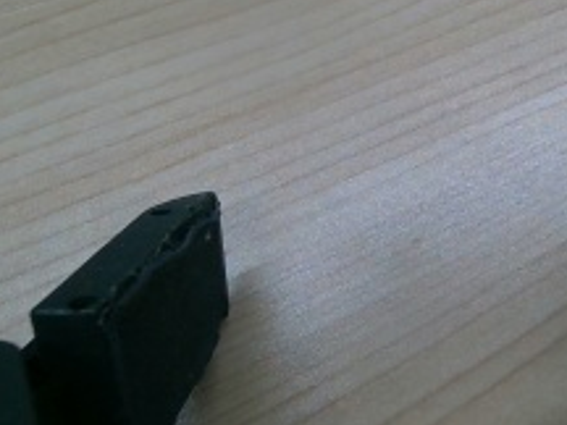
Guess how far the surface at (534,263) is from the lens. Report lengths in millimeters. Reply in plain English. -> The depth is 102 millimetres.
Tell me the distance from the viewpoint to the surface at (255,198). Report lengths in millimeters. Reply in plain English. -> Approximately 118 millimetres.
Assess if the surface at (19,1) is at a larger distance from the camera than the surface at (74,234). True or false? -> True
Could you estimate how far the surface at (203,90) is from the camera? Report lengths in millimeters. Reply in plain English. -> It's roughly 133 millimetres from the lens.
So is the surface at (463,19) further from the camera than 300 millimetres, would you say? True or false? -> False
